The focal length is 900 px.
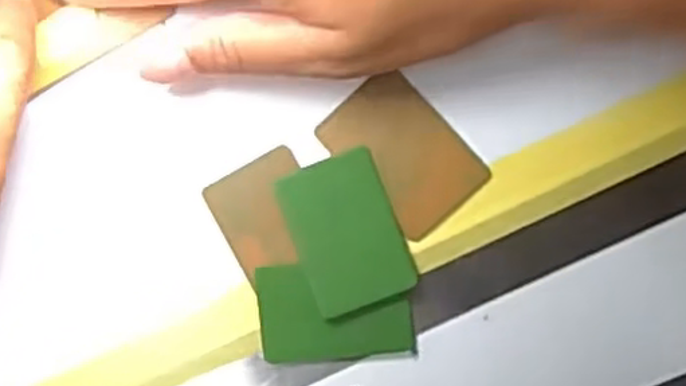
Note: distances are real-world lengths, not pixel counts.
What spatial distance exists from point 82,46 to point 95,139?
0.106 ft

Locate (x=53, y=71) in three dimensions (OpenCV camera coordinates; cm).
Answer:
(-10.1, -4.2, 30.5)

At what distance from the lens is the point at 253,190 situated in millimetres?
312

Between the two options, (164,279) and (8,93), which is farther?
(164,279)

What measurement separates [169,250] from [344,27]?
103 mm

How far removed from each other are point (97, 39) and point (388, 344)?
147 mm

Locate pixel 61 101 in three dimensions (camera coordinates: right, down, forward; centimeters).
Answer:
(-9.9, -3.2, 30.7)

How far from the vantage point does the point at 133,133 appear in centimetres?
31.0

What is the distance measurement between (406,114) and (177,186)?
3.23 inches

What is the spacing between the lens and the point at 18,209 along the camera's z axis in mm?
310

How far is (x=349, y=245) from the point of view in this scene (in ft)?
1.021

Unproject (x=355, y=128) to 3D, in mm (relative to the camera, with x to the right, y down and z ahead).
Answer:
(3, -22, 314)

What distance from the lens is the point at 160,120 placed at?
31.1 centimetres

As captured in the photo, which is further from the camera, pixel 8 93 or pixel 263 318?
pixel 263 318

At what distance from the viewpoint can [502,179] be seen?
0.317 m

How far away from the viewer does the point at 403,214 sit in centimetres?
31.4

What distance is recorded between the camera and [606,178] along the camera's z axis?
0.320 metres

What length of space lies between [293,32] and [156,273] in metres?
0.100

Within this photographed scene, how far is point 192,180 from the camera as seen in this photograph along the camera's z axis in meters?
0.312

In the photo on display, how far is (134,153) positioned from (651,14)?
16.6 cm

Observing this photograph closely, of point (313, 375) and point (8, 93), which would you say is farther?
point (313, 375)
